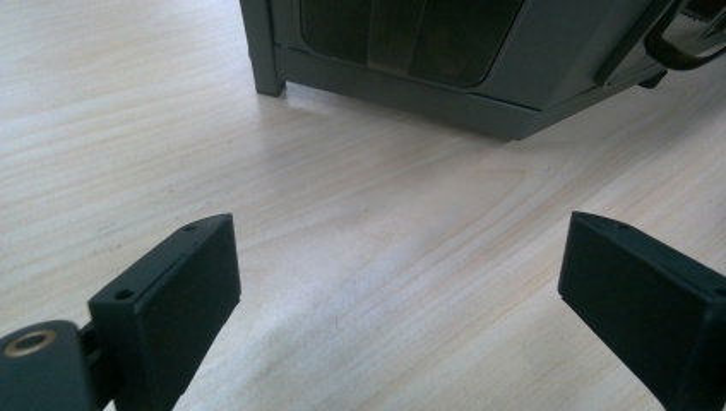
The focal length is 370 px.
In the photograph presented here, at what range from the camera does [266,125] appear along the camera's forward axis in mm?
172

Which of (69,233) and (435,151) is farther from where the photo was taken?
(435,151)

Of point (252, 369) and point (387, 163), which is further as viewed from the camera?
point (387, 163)

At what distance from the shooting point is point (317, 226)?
0.483 feet

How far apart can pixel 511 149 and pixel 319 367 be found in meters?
0.13

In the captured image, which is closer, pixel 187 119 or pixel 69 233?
pixel 69 233

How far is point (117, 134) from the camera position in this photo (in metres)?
0.16

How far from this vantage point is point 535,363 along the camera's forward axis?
129mm

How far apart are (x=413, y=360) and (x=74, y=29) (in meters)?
0.23

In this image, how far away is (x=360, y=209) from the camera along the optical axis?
0.504 ft

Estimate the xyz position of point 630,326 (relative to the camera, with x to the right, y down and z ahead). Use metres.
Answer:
(0.053, 0.024, 0.073)

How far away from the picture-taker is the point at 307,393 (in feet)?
0.38

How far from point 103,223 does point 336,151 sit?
0.10m

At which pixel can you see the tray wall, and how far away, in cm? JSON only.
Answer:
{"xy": [480, 69], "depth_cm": 14.5}

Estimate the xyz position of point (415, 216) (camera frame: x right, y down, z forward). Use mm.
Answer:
(22, 4, 155)

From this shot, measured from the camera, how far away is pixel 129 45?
0.19m

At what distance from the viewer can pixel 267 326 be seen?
126 mm

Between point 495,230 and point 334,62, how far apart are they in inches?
3.89
